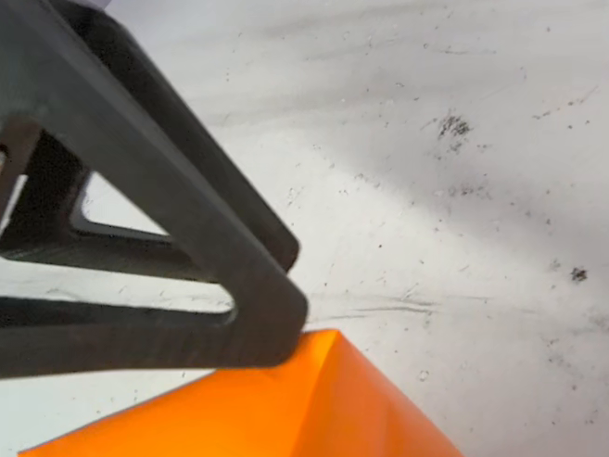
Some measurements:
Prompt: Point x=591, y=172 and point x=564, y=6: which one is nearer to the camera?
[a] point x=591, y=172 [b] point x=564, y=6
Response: a

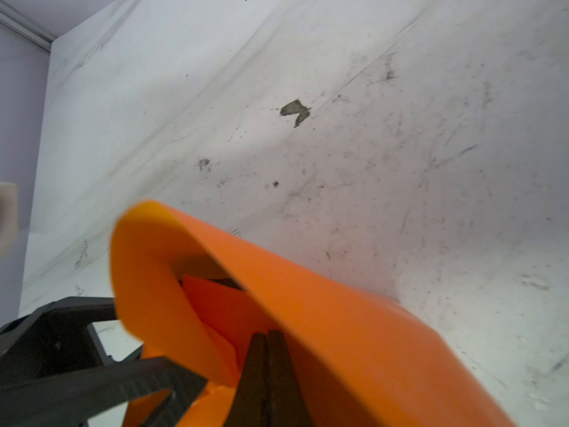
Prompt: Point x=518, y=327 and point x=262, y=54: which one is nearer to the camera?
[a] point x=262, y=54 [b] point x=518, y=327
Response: b

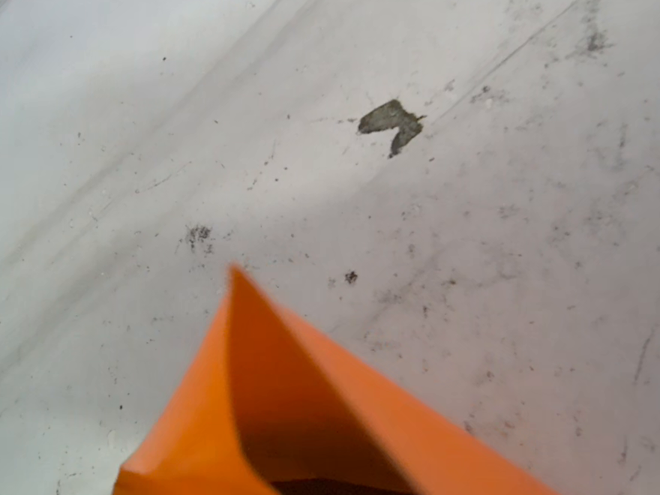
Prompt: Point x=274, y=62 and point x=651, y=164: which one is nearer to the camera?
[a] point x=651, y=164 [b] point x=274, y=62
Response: a

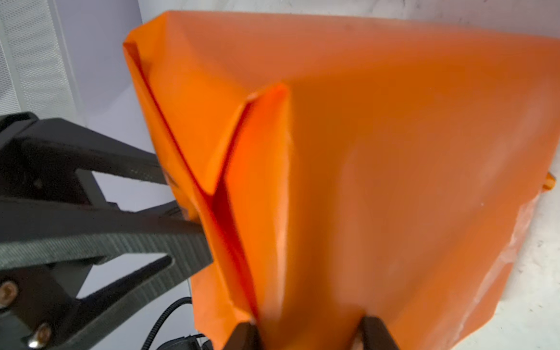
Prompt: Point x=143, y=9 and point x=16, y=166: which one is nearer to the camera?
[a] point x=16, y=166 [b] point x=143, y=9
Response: a

